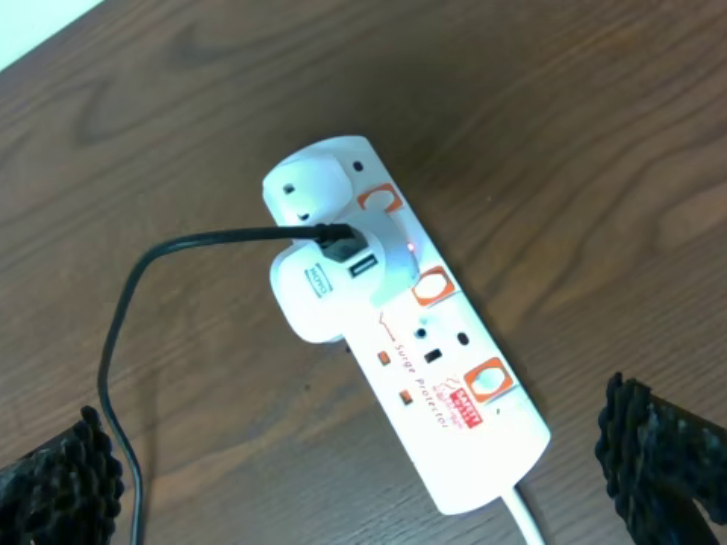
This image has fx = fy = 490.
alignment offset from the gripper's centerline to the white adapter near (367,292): Right by 0.4 in, down by 1.3 in.
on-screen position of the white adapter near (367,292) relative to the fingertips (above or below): Above.
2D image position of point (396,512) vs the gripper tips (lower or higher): Lower.
